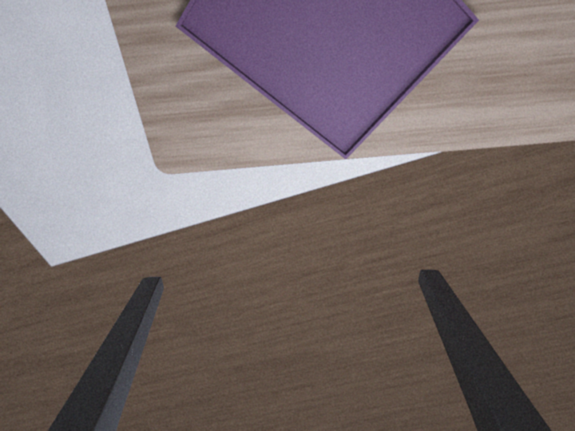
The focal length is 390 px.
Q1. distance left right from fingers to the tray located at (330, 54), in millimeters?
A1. right: 39

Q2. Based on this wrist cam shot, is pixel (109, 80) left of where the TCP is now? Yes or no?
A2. Yes.

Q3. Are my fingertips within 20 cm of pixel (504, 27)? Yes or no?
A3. No.

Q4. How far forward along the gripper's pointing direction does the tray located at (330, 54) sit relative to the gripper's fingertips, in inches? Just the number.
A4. 10

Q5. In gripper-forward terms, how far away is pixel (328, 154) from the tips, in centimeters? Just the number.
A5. 25

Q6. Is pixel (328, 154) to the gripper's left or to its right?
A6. right

